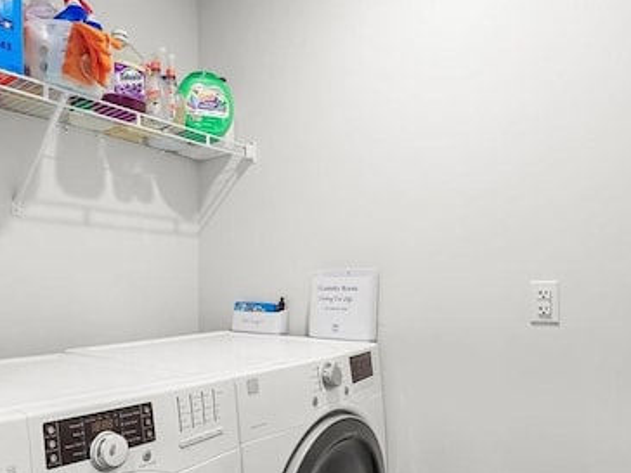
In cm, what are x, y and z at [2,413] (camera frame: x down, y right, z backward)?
(26, -46, -77)

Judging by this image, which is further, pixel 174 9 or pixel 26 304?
pixel 174 9

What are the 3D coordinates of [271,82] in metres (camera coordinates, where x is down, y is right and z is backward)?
(-0.57, -0.17, -2.11)

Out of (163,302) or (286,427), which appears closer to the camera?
(286,427)

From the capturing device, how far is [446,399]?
165cm

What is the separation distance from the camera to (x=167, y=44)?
221 cm

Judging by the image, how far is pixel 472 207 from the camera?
1.66 metres

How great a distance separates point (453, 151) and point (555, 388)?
0.73 metres

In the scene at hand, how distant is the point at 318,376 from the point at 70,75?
98 cm

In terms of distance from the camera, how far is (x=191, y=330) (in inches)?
86.1

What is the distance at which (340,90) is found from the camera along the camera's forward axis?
1.94 metres

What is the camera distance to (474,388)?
161cm

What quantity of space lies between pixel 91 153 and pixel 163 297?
1.91ft

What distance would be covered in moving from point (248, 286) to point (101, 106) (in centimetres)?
85

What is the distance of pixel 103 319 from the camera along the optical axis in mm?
1824

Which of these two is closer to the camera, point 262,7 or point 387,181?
point 387,181

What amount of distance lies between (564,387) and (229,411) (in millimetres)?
913

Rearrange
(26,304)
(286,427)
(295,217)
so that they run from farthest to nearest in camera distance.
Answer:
(295,217) → (26,304) → (286,427)

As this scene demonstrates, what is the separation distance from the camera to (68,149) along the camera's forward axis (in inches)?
69.6

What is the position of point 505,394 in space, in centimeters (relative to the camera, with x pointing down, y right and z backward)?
(45, 53, -156)

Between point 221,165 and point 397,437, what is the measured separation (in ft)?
3.99

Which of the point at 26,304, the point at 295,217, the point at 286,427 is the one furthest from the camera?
the point at 295,217

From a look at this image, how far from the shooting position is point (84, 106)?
1.54m
